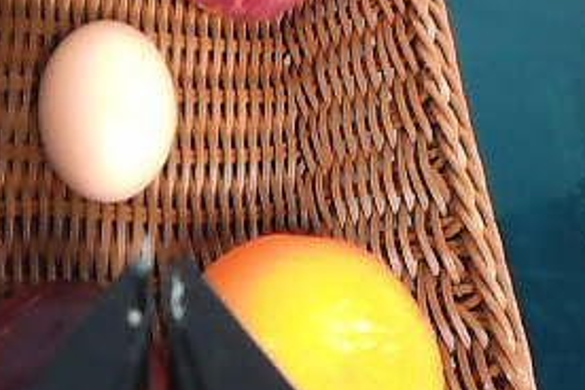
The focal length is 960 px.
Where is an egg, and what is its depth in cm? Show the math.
Location: (109, 98)
Edges: (107, 22), (107, 202)
Span in pixels = 202 - 22 = 180 px
Physical span ~ 5.8 cm
Distance from the camera = focal length * physical span / span in pixels = 960 * 5.8 / 180 = 30.9 cm
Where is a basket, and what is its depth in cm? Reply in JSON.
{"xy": [321, 115], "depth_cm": 34.9}
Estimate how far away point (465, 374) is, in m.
0.289
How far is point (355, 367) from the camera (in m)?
0.257
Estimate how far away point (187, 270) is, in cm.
12.4
